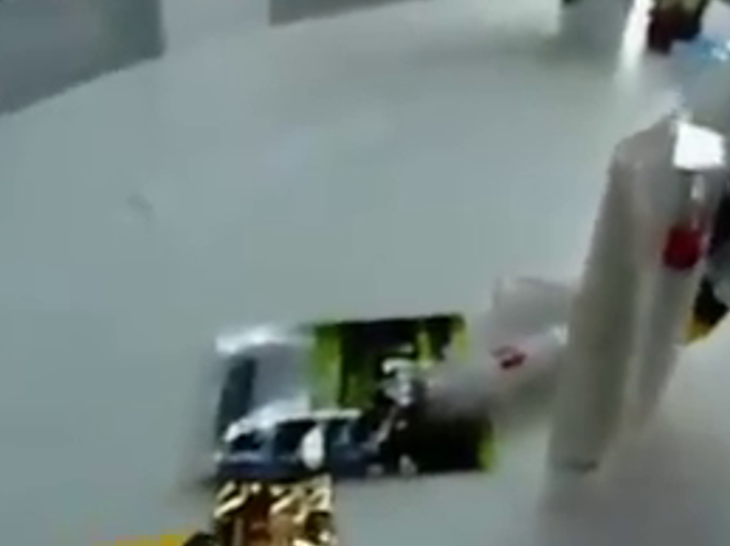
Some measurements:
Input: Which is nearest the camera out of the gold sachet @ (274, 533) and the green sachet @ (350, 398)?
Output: That's the gold sachet.
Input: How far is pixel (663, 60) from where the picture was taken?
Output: Around 92.7 centimeters.
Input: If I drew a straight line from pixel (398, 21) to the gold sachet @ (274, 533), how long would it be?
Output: That's roughly 109.1 centimeters.
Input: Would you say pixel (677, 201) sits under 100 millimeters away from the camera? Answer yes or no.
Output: no
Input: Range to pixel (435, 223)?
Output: About 48.1 centimeters.
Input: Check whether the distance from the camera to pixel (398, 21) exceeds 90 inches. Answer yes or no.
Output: no
